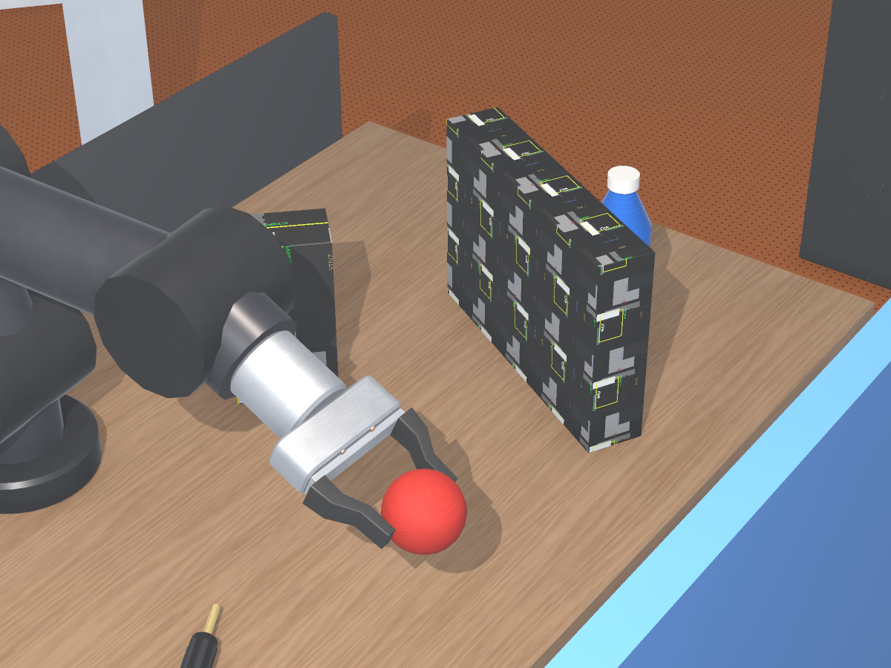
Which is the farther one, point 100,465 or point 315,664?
point 100,465

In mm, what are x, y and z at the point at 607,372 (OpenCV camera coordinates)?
(144, 34, 1581)

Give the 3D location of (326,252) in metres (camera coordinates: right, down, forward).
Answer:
(-0.107, -0.073, 1.604)

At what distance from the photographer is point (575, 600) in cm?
146.9

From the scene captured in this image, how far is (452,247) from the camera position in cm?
179.4

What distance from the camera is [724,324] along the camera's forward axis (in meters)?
1.79

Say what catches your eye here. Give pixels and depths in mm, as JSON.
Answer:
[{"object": "box", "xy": [549, 277], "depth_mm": 1603}]

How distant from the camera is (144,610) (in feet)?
4.80

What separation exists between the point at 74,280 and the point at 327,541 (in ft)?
1.05

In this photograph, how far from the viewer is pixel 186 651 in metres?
1.40

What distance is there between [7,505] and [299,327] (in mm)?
306

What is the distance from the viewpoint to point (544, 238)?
62.60 inches

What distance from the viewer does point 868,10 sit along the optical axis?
2.93 meters

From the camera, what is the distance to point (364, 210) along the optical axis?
197.2 centimetres

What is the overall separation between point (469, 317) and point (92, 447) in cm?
41.7

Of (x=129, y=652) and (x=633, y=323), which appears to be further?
(x=633, y=323)

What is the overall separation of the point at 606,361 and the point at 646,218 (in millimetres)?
187
